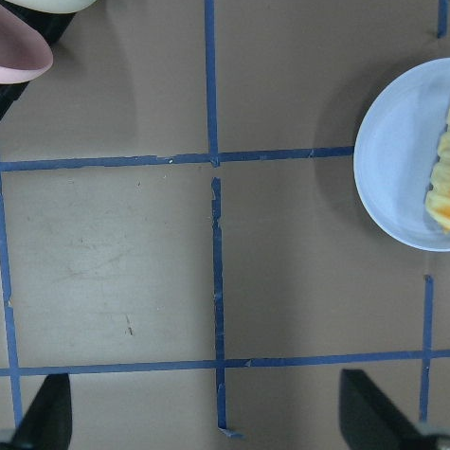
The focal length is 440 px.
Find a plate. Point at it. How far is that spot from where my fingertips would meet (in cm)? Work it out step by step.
Where the fingertips would meet: pixel (201, 381), depth: about 16.0 cm
Plate: pixel (404, 125), depth: about 47.3 cm
Forward = object depth - fingertip depth = 47.3 - 16.0 = 31.3 cm
Right of the fingertips: about 24.3 cm
Down from the fingertips: about -16.4 cm
Straight-line distance = sqrt(forward^2 + right^2 + down^2) = sqrt(31.3^2 + 24.3^2 + (-16.4)^2) = 42.9 cm
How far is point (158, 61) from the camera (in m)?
0.465
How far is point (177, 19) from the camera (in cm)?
45.9
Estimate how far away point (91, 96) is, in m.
0.471
